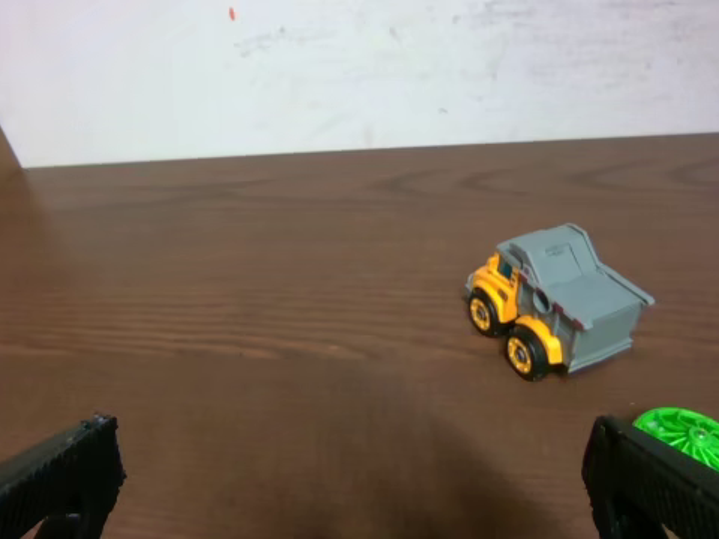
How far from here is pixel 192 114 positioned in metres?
0.600

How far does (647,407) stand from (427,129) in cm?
40.3

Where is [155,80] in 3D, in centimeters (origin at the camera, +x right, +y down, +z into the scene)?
(-24.8, -22.9, 57.8)

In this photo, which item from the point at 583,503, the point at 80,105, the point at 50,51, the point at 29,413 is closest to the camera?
the point at 583,503

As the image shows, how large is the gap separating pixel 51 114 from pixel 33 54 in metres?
0.074

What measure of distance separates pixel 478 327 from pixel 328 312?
11.0 centimetres

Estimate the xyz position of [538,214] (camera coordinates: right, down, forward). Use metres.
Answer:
(0.166, -0.051, 0.456)

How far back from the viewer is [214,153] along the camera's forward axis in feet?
2.068

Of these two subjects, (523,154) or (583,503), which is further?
(523,154)

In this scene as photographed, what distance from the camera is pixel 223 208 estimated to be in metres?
0.518

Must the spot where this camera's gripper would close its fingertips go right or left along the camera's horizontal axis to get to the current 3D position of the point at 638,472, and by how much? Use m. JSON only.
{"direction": "right", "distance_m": 0.049}

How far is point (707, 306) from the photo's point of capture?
1.122 feet

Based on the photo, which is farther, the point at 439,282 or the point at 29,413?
the point at 439,282

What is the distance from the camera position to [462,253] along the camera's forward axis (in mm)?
415

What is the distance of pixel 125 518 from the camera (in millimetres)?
248

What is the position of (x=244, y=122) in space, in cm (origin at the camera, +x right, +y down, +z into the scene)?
(-14.3, -18.4, 60.1)

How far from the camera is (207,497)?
10.04 inches

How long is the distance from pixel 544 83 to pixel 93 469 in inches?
22.72

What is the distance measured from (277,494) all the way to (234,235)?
0.903ft

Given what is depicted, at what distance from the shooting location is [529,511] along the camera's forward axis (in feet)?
0.780

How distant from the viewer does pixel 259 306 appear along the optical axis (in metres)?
0.381

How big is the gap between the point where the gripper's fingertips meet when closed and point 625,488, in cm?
5.0

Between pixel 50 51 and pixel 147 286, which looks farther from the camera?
pixel 50 51

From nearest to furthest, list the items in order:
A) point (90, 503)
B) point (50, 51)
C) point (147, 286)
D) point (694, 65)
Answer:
point (90, 503), point (147, 286), point (694, 65), point (50, 51)

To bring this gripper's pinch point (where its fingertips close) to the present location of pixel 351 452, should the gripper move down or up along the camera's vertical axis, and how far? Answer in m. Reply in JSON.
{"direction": "down", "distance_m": 0.068}

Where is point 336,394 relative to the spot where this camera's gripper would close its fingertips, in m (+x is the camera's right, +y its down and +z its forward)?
(-0.011, 0.045, 0.210)

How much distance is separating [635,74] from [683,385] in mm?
384
